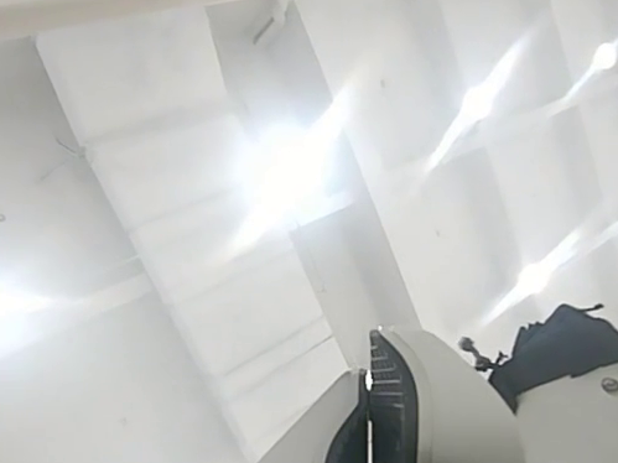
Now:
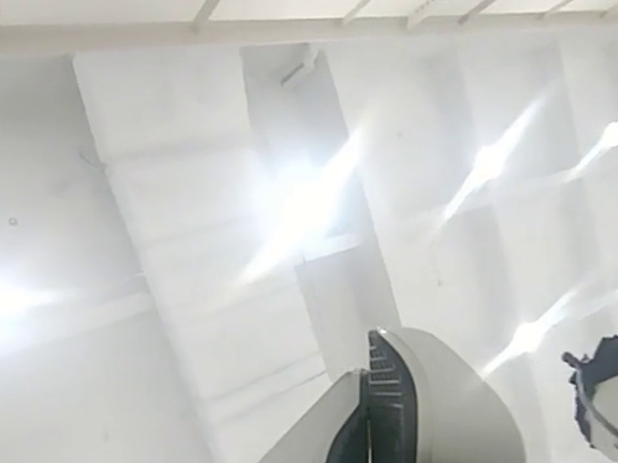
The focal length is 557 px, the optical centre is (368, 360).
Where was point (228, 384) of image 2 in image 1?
[235, 358]
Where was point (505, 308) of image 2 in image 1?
[508, 251]
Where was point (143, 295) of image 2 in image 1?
[139, 278]
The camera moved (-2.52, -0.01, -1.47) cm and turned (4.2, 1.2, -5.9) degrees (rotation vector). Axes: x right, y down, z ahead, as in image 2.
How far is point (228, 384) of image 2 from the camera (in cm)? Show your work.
Match in image 1: (235, 358)
Lens distortion: small
Corrected for the turn = (235, 358) rotated by (-4.2, -1.2, 5.9) degrees = (221, 385)
Shift in x = 221 - 228 = -7 px, too small to triangulate
Depth: about 278.7 cm
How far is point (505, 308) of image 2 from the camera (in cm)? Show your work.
Match in image 1: (508, 251)
Lens distortion: small
Corrected for the turn = (508, 251) rotated by (-4.2, -1.2, 5.9) degrees = (502, 307)
Shift in x = 502 - 505 = -3 px, too small to triangulate
Depth: about 417.9 cm
